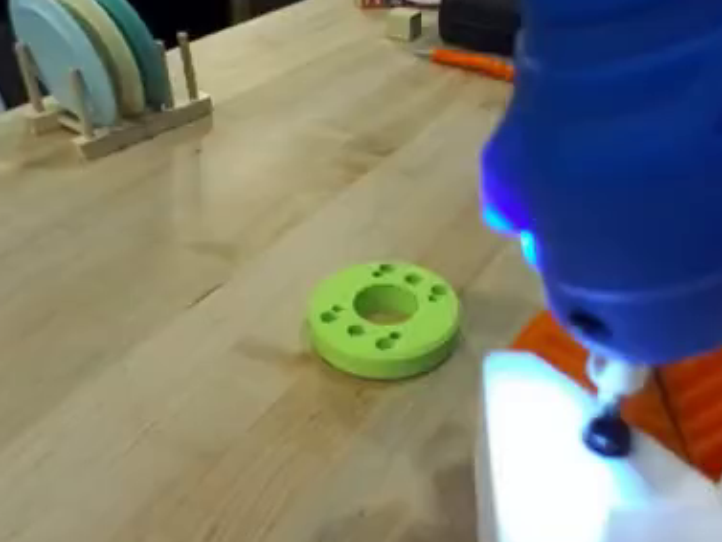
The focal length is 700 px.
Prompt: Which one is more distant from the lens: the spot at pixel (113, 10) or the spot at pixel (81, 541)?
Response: The spot at pixel (113, 10).

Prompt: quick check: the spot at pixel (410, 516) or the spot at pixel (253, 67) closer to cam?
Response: The spot at pixel (410, 516).

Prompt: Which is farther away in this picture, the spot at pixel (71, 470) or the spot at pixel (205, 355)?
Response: The spot at pixel (205, 355).

